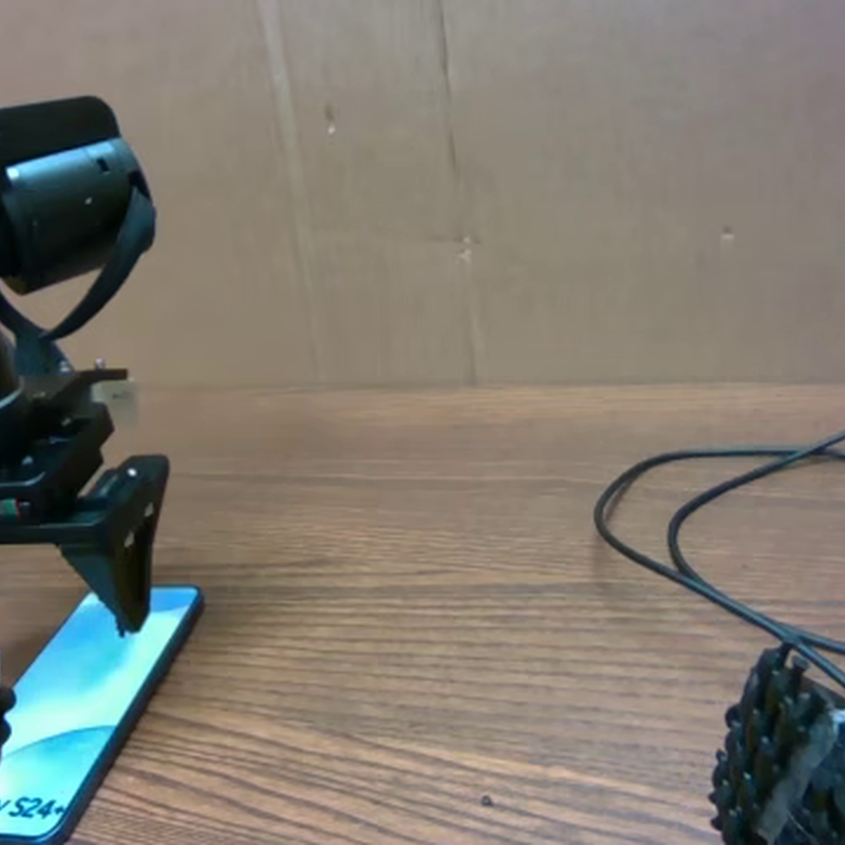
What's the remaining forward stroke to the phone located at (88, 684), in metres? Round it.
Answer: 0.21 metres
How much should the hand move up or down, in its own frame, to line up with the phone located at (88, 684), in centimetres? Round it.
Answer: down: 20 centimetres
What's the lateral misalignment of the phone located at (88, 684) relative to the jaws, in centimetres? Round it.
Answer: left: 14 centimetres
